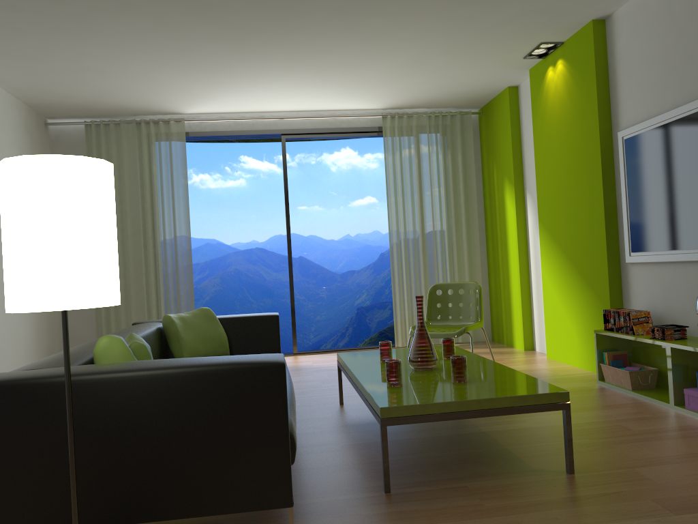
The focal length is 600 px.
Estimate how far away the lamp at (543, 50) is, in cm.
503.5
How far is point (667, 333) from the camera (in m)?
3.626
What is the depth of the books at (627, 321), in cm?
407.1
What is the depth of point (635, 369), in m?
4.010
